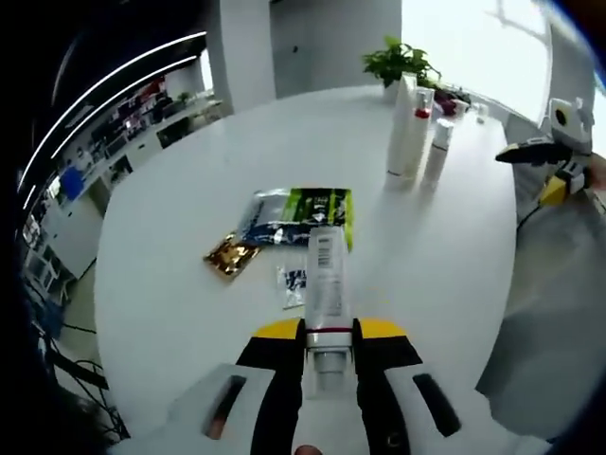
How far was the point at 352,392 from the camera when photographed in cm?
13.3

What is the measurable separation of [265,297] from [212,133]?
2.396ft

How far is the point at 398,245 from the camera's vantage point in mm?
237

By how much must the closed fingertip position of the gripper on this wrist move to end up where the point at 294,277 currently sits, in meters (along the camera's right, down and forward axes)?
(-0.029, -0.003, 0.090)

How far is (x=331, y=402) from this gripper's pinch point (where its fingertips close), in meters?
0.096

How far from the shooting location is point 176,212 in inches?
12.10

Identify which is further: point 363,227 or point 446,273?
point 363,227

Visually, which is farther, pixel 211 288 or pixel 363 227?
pixel 363 227

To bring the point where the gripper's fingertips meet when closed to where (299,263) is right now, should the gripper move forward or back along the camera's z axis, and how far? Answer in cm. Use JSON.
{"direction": "forward", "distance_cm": 10.2}

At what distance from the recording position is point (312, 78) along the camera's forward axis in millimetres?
2293

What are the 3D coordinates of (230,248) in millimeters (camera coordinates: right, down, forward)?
(-121, 20, 243)

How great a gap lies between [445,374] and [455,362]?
1.7cm

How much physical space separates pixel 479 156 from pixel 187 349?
0.746m

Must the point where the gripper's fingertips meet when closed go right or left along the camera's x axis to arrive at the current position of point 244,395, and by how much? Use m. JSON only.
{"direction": "left", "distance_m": 0.023}

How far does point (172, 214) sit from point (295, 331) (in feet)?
1.176

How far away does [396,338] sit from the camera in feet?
0.260

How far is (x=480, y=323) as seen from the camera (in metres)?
0.155

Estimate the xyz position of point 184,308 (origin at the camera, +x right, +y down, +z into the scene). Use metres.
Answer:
(-0.168, 0.090, 0.187)

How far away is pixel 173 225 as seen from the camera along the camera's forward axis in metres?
0.285

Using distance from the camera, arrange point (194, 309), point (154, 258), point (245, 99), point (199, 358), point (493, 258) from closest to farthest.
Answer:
point (199, 358)
point (194, 309)
point (493, 258)
point (154, 258)
point (245, 99)

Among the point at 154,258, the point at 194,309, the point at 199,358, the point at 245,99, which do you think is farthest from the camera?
the point at 245,99

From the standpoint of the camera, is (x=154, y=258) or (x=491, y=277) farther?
(x=154, y=258)

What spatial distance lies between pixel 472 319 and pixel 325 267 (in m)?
0.182

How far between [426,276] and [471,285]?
6.4 cm

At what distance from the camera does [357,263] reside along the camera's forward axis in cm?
22.4

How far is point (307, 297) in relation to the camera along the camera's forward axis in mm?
118

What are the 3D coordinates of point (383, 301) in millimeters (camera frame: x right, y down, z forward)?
(62, 70, 191)
